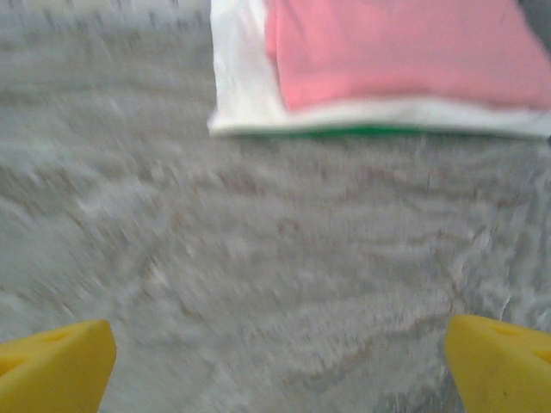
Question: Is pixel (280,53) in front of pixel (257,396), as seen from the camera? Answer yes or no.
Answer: no

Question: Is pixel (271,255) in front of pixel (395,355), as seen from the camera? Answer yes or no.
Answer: no

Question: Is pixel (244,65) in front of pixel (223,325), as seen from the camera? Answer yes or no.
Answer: no

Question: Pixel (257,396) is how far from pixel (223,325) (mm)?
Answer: roughly 39 millimeters

